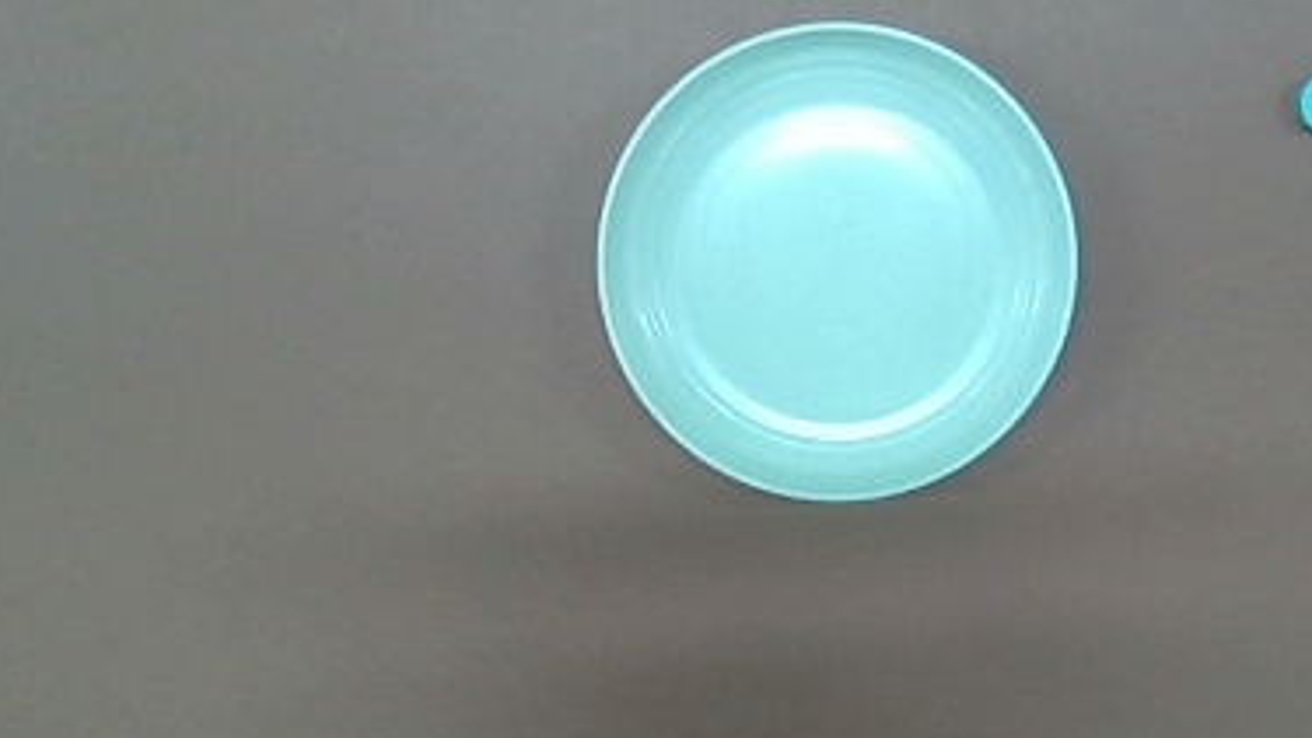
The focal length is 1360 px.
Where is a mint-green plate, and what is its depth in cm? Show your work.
Pixel: (837, 222)
Opposite edges: (600, 262), (1075, 262)
Size in the image = 1075 - 600 = 475 px
Actual size: about 19.6 cm
Distance from the camera = focal length * actual size / size in the image = 1360 * 19.6 / 475 = 56.1 cm
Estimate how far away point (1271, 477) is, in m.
0.599
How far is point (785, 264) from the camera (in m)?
0.576
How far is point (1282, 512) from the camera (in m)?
0.601
